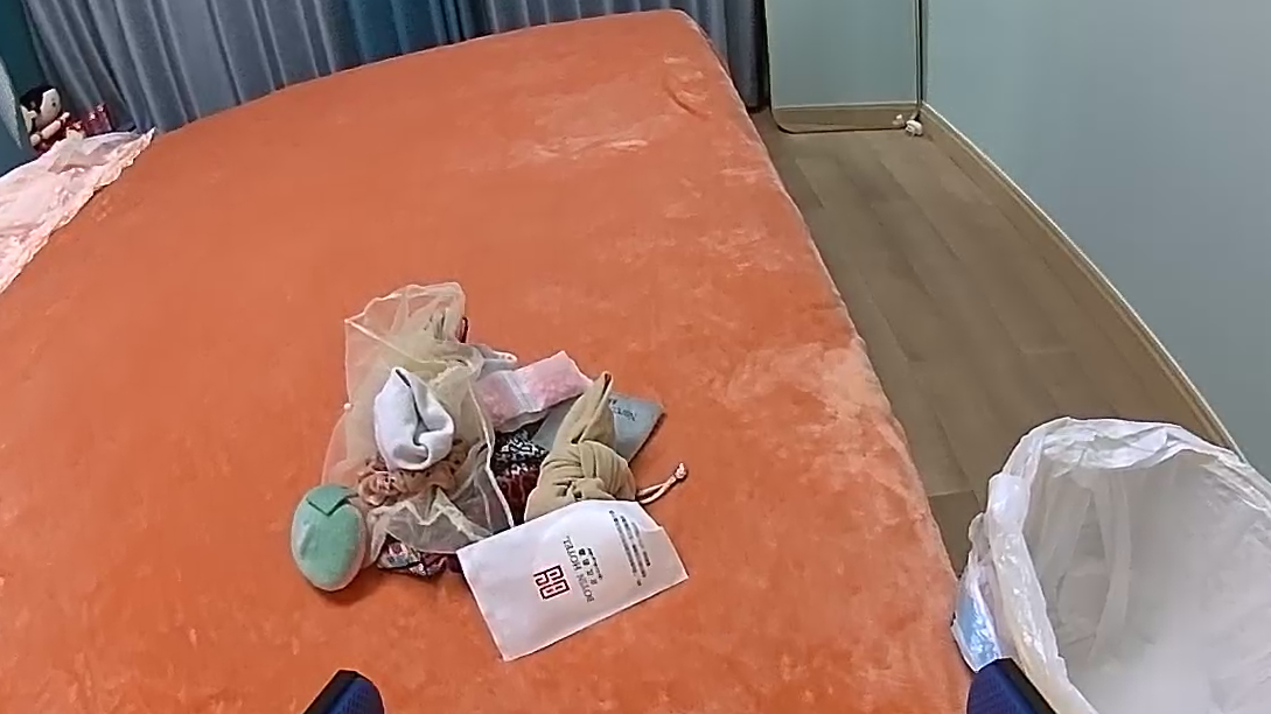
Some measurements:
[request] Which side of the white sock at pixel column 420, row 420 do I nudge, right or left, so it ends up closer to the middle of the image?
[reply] Left
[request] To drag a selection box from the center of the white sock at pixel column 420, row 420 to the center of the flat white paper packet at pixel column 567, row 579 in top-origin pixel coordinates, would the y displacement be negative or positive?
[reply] Positive
